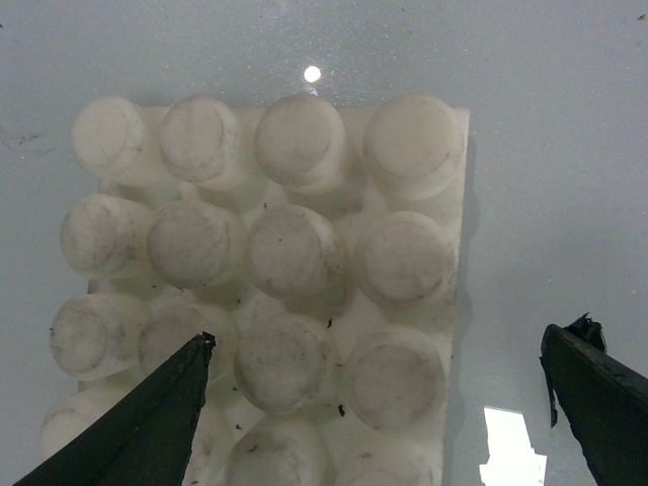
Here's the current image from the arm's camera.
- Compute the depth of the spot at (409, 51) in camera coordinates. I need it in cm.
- 13.5 centimetres.
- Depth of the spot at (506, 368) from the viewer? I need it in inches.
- 4.9 inches.
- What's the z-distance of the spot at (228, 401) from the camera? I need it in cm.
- 11.8 centimetres.
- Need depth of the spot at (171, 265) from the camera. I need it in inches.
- 4.5 inches.
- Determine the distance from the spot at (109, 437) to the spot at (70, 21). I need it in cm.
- 17.5 centimetres.
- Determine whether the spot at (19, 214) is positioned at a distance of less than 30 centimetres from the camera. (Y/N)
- Y.
